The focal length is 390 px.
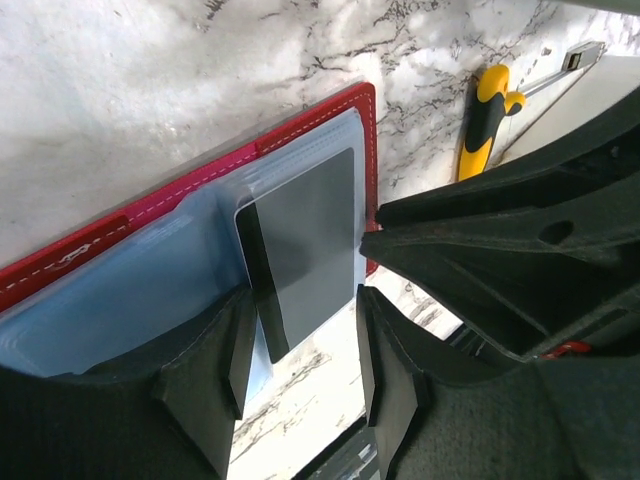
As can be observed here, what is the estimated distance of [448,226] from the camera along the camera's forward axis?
0.146 meters

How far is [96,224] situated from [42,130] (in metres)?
0.026

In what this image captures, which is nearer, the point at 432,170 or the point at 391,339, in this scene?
the point at 391,339

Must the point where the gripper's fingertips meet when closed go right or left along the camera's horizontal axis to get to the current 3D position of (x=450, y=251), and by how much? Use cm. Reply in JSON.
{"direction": "right", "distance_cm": 5.5}

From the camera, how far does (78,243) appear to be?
0.100m

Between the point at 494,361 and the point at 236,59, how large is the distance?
0.467 m

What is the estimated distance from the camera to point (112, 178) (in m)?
0.101

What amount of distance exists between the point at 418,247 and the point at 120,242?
0.104 m

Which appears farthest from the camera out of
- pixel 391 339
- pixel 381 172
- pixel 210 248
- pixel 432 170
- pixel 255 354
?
pixel 432 170

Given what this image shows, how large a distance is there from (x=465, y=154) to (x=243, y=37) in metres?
0.164

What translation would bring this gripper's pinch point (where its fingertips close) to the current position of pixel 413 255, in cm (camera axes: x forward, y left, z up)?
(1.0, -4.3, 1.5)

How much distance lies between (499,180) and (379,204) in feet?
0.215

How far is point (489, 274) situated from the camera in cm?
14.8

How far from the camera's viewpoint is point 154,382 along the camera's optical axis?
0.065 m

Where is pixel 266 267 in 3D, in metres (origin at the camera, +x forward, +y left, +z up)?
(0.142, 0.020, -0.008)

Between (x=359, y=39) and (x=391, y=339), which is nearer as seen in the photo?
(x=391, y=339)

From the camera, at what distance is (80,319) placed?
0.103m

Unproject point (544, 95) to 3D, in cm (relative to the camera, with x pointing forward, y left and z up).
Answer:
(30.1, -17.2, 11.6)

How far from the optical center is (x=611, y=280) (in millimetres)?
119

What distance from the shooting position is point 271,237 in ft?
0.446

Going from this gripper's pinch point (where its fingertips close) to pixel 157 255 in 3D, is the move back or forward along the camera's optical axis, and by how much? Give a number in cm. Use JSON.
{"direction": "back", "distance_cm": 3.7}

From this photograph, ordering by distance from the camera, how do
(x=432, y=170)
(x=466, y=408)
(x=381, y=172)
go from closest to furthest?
(x=466, y=408) → (x=381, y=172) → (x=432, y=170)

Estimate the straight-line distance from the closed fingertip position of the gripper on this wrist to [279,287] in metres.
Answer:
0.011

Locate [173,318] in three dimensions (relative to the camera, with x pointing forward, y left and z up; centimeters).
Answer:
(12.5, 4.8, -2.4)

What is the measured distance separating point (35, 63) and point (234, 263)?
0.076 meters

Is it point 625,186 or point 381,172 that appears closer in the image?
point 625,186

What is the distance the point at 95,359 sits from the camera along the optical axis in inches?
4.33
